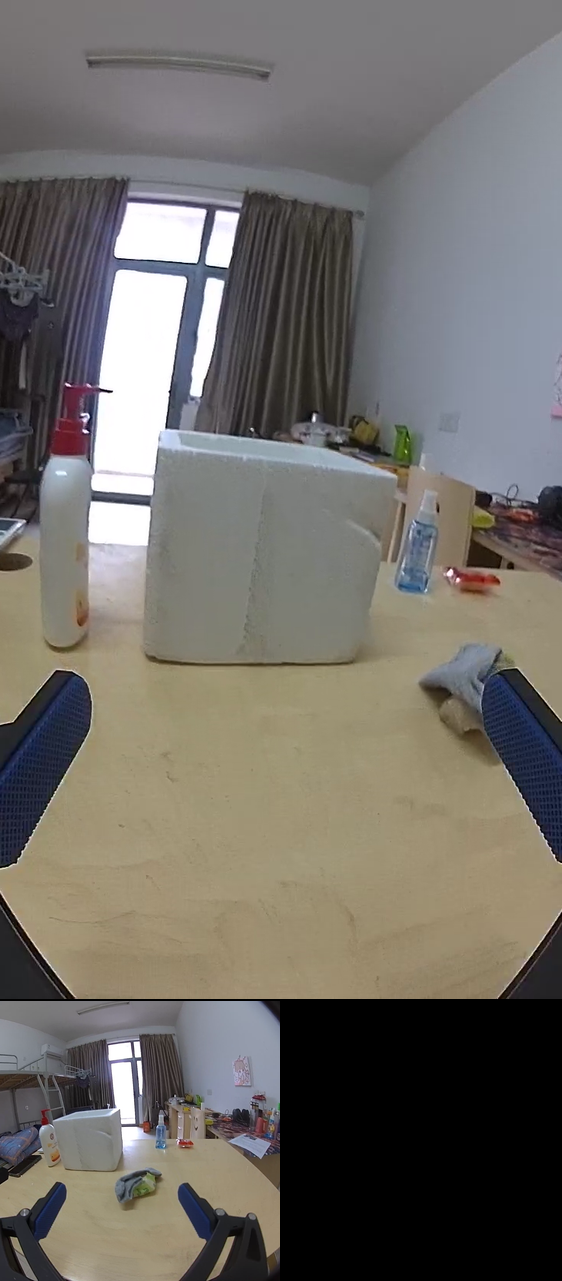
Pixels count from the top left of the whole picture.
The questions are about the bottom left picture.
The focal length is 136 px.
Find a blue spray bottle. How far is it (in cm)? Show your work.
Location: (160, 1133)
Endpoints: (160, 1114), (160, 1149)
Apparent size = 1149 − 1114 = 35 px
Physical size ≈ 13.4 cm
Distance from the camera = focal length × physical size / apparent size = 136 × 13.4 / 35 = 52.1 cm
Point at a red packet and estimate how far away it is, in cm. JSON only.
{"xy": [185, 1142], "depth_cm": 48.5}
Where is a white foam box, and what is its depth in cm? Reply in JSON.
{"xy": [91, 1141], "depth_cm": 35.6}
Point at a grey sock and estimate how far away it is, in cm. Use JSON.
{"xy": [129, 1185], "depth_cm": 26.0}
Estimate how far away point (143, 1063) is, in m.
3.17
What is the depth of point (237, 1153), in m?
0.39
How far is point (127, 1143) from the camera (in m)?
0.60
